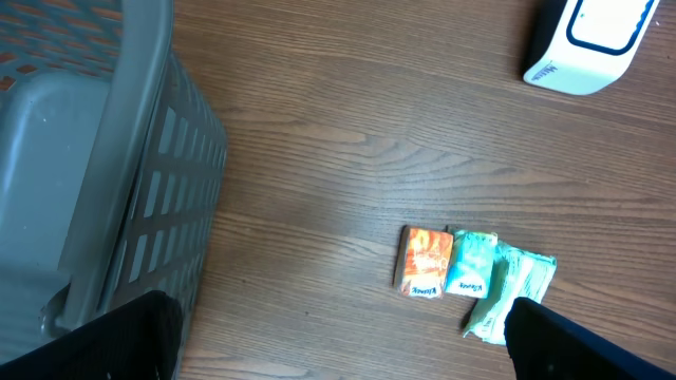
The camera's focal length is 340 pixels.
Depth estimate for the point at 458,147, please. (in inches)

16.2 inches

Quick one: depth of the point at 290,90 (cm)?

40.5 centimeters

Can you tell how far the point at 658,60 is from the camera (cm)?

42.5 centimeters

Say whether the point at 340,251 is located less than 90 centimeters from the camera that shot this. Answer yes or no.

yes

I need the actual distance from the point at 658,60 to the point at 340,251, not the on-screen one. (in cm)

46.2 centimeters

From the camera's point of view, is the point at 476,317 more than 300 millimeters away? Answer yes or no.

yes

